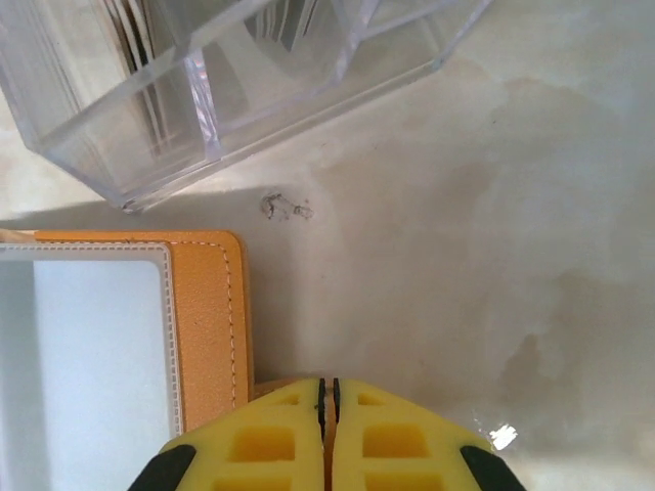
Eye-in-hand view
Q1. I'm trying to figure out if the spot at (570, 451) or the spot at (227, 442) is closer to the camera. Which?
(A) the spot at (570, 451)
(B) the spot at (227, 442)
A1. (B) the spot at (227, 442)

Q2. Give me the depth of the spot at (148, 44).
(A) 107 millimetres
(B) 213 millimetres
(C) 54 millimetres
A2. (A) 107 millimetres

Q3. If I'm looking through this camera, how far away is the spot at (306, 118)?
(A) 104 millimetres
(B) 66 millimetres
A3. (A) 104 millimetres

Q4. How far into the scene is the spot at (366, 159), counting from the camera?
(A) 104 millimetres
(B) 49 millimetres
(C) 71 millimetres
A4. (A) 104 millimetres

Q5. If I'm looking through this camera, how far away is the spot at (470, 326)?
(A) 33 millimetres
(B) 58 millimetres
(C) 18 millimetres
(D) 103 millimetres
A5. (D) 103 millimetres

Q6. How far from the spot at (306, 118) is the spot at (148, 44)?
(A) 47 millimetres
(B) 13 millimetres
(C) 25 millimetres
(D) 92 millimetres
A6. (A) 47 millimetres

